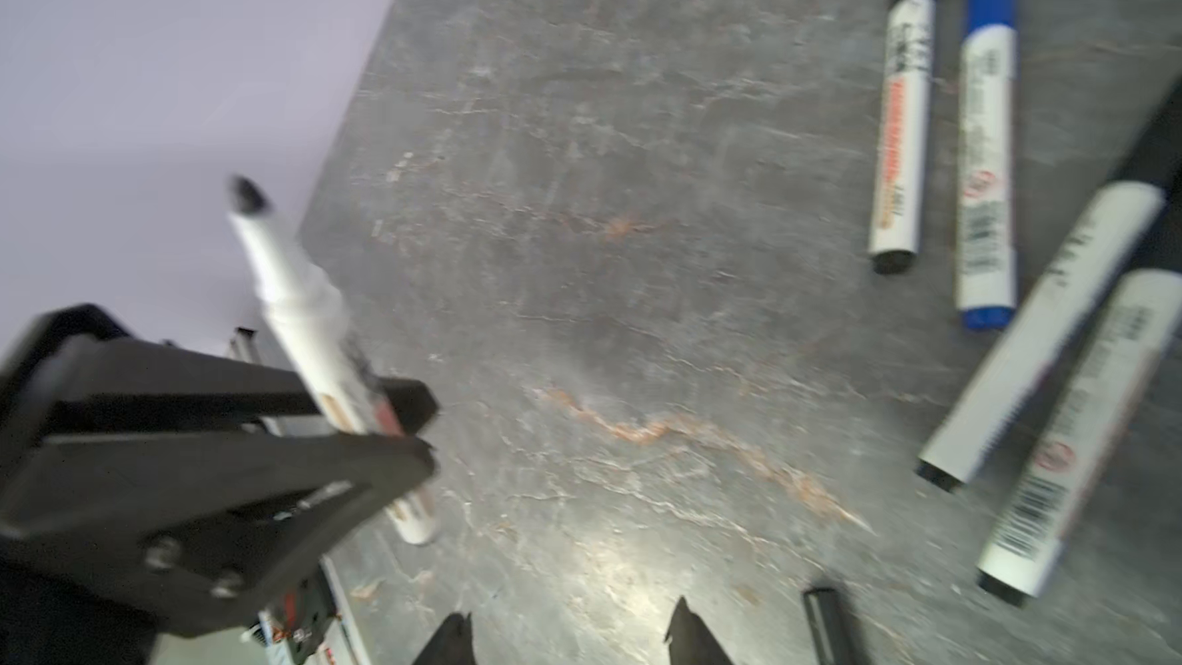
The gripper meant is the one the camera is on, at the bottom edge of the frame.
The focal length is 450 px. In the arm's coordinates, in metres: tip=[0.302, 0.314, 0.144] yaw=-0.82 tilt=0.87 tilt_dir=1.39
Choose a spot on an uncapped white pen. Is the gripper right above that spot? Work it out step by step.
Uncapped white pen: at (290, 274)
Spot straight below the gripper: (736, 551)
Gap right in the image ~ -0.031 m
Gap up in the image ~ 0.067 m
Image right, in the arm's axes = (cos(yaw), sin(yaw)) = (cos(-0.82), sin(-0.82)) = (0.682, -0.731)
Image up, in the arm's axes = (-sin(yaw), cos(yaw)) = (0.731, 0.682)
Move = gap right * image right + gap up * image up = -0.031 * (0.682, -0.731) + 0.067 * (0.731, 0.682) = (0.028, 0.068) m
Goal = tip + move = (0.302, 0.314) + (0.028, 0.068) = (0.330, 0.382) m
Distance to move = sqrt(0.028**2 + 0.068**2) = 0.074 m
Lined up (within 0.02 m)? 0.074 >= 0.02, so no
